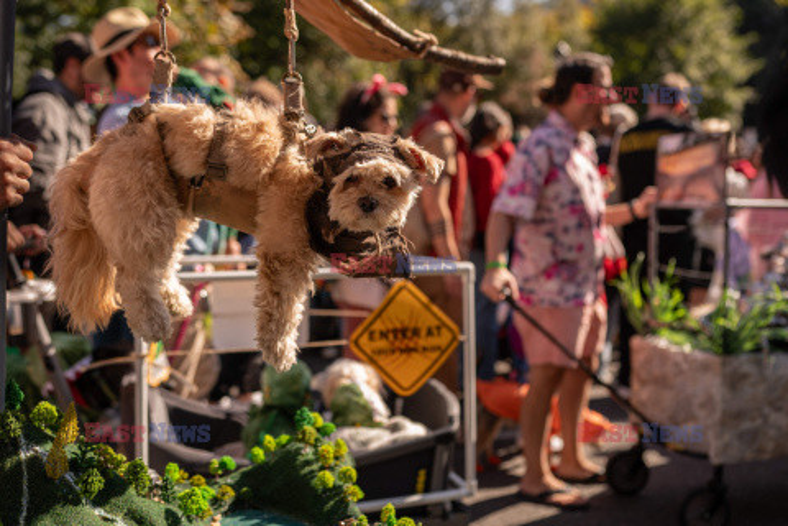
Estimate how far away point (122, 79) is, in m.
5.201
